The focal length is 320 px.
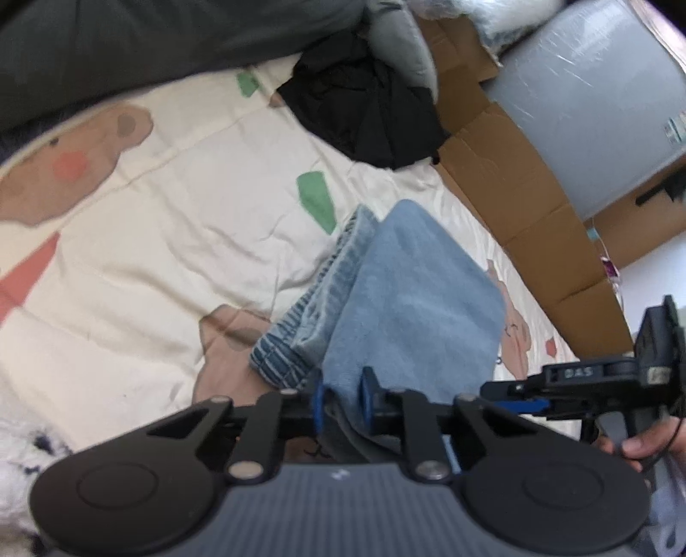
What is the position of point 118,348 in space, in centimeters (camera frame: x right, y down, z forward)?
(-14.9, 3.4, 16.8)

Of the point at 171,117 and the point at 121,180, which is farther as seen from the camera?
the point at 171,117

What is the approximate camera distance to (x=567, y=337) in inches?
27.30

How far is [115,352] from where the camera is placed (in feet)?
0.544

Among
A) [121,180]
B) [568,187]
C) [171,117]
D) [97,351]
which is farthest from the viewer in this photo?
[568,187]

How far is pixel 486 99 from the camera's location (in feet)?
1.885

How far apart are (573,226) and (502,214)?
0.621 feet

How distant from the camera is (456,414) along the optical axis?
0.085 metres

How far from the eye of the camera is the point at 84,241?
0.575 ft

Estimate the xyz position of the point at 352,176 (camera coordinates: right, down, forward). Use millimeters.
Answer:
(11, -157, 387)

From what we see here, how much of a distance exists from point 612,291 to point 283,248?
77.9 cm

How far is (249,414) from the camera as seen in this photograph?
0.271ft

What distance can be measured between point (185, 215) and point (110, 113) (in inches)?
6.47

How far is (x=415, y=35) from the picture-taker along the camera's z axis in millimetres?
379

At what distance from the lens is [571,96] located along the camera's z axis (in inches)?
18.51

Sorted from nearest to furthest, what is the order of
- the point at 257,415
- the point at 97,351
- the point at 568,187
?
the point at 257,415 → the point at 97,351 → the point at 568,187

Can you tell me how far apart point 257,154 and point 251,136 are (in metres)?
0.031

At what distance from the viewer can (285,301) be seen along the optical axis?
0.262 meters

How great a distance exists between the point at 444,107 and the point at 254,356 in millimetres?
728

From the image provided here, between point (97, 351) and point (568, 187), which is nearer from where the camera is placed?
point (97, 351)

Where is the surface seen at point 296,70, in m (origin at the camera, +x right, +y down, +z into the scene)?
(-0.069, -0.334, 0.370)

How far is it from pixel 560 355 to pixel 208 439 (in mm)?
833

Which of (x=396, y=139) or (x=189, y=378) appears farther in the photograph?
(x=396, y=139)
